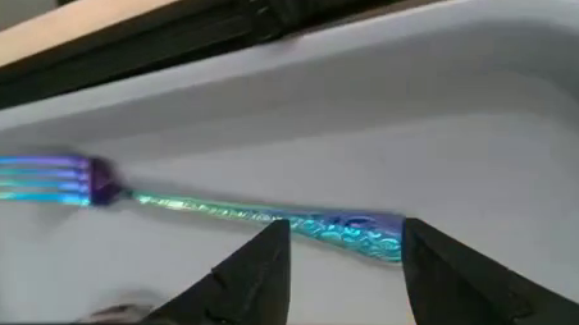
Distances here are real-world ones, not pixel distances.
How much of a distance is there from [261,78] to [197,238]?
3.37 inches

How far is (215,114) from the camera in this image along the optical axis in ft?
0.585

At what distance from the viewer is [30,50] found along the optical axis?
21.3 centimetres

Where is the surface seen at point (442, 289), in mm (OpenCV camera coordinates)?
(30, 25, 78)

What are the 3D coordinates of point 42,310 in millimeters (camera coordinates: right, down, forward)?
(-142, 85, 244)

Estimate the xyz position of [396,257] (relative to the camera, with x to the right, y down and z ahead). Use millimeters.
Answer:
(41, 37, 158)

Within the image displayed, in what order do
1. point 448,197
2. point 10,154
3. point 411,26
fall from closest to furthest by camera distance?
point 411,26 → point 448,197 → point 10,154

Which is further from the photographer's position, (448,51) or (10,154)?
(10,154)

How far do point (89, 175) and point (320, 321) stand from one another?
0.130m

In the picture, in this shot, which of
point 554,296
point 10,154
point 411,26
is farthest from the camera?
point 10,154

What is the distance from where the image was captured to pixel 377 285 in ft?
0.552

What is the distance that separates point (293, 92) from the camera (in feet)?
0.529

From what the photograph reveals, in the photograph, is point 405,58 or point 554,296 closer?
point 554,296

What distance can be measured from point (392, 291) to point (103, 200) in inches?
5.66

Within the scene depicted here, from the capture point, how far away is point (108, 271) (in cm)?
22.2

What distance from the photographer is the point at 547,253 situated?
5.63 inches

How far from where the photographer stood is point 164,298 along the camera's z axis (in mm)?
211

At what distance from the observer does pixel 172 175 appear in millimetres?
199

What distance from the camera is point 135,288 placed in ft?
0.712

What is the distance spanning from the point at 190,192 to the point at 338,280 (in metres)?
0.079

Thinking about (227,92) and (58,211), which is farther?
(58,211)

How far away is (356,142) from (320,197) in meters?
0.028

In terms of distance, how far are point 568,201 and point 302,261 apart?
0.104m
